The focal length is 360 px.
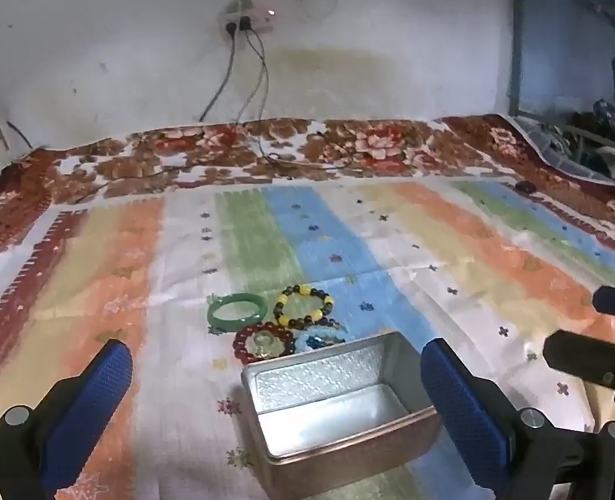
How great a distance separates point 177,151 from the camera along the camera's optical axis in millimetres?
1041

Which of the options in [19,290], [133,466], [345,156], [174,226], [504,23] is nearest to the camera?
[133,466]

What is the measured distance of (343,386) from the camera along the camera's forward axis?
313mm

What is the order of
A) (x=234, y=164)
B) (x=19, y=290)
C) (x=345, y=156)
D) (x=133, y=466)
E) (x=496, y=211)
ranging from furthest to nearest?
1. (x=345, y=156)
2. (x=234, y=164)
3. (x=496, y=211)
4. (x=19, y=290)
5. (x=133, y=466)

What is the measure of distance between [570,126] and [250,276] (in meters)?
1.637

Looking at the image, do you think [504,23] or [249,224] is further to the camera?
[504,23]

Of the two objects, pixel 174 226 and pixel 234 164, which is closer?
pixel 174 226

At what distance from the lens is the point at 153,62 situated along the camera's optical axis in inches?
39.79

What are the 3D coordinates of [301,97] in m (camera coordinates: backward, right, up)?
(-1.200, -0.013, 0.548)

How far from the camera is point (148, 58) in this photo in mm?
999

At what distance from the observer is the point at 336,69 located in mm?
1177

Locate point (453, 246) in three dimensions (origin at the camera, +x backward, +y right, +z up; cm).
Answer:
(-60.0, 26.1, 0.5)

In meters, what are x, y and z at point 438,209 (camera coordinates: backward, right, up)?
(-0.755, 0.293, 0.088)

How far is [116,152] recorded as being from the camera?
3.329ft

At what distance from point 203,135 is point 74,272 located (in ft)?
2.531

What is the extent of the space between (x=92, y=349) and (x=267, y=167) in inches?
29.70

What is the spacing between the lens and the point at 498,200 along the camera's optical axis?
2.786 ft

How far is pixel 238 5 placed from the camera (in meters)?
0.986

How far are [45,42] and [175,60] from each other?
1.706ft

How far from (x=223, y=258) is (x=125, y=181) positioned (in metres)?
0.516

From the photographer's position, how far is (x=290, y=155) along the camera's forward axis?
106.7 cm

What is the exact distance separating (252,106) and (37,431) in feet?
4.116

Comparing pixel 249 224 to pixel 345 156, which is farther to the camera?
pixel 345 156
